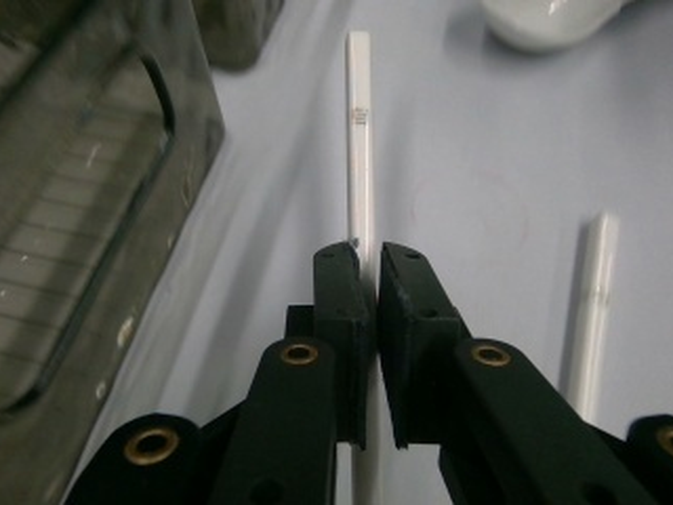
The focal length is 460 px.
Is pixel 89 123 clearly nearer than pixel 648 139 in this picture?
Yes

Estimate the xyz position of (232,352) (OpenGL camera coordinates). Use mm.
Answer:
(-30, -29, -132)

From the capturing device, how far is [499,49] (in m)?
0.199

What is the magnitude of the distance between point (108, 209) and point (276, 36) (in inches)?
5.13

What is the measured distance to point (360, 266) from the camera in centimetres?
10.2

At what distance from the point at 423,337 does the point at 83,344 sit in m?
0.082

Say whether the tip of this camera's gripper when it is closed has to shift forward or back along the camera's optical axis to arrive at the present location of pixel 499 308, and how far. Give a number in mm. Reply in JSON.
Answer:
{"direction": "forward", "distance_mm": 26}

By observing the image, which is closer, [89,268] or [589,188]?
[89,268]

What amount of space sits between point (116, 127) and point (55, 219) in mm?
27

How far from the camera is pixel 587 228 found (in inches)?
6.08

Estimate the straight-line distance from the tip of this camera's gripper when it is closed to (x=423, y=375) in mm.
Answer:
39

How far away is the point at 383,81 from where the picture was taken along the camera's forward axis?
188 mm

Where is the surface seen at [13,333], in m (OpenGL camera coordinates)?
(-0.061, -0.015, -0.085)

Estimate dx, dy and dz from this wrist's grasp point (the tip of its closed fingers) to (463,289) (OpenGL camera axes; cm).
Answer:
(3.2, -0.4, -2.9)

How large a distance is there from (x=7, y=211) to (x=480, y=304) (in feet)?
0.398

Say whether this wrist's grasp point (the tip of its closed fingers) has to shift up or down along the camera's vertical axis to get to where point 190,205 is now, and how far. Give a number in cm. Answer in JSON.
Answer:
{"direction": "up", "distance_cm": 2.4}

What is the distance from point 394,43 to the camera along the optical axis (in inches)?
7.89

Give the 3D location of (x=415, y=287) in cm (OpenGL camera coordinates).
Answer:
(1.5, -0.6, -8.5)

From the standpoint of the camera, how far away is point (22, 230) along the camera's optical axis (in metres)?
0.082

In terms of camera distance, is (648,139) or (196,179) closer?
(196,179)

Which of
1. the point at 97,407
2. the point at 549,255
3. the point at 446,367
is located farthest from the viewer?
the point at 549,255

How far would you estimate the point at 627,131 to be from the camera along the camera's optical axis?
17.6 centimetres

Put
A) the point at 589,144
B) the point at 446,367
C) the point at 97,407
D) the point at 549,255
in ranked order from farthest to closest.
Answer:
the point at 589,144 → the point at 549,255 → the point at 97,407 → the point at 446,367

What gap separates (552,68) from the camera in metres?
0.194

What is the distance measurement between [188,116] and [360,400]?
0.102 meters

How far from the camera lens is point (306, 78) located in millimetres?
189

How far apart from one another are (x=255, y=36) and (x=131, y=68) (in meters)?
0.094
